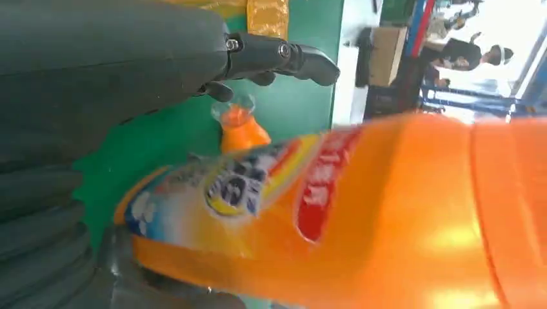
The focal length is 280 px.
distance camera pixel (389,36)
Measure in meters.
0.960 m
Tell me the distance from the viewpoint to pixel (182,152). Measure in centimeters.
36.8 cm
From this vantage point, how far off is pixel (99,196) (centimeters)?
28.2 cm
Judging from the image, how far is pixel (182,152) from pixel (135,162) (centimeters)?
6.7 cm
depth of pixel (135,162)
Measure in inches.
12.2 in
